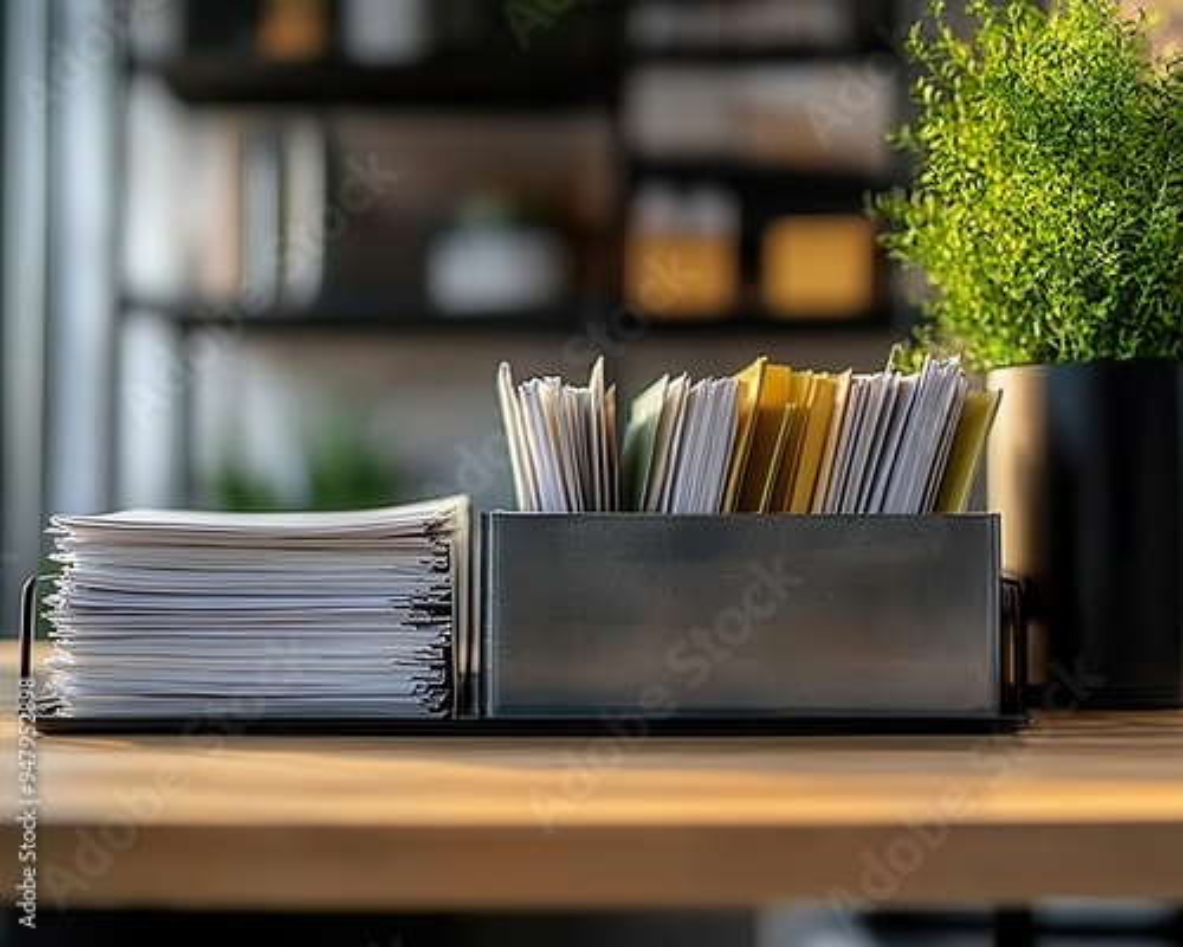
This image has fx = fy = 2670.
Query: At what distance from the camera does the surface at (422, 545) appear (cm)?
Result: approx. 151.4 cm
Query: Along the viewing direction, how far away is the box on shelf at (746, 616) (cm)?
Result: approx. 150.7 cm
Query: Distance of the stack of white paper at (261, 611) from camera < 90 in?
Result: yes
